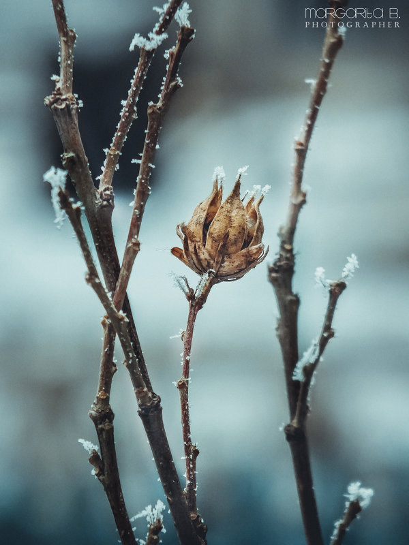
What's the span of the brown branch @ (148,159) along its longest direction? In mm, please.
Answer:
~70mm
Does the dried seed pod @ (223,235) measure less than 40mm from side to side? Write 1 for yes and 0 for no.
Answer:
1
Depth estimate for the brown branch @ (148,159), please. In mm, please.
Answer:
~156mm
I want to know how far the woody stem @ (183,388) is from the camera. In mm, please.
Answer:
~158mm
